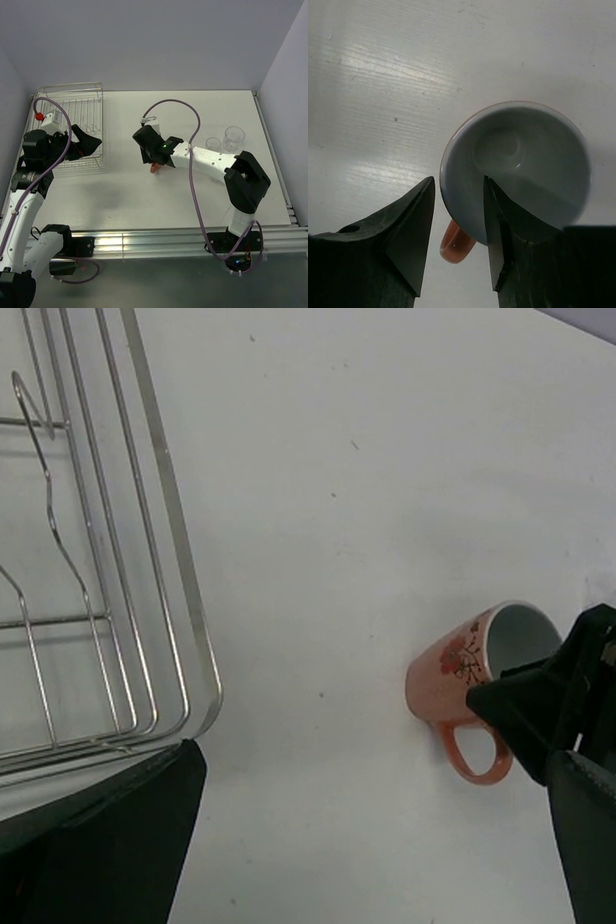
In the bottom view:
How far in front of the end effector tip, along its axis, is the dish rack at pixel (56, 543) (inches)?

Something like 7.7 inches.

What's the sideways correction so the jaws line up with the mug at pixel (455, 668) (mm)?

About 41 millimeters right.

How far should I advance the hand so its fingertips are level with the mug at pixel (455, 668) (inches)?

7.2 inches from the fingertips.

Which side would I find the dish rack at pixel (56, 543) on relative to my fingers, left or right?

Left!

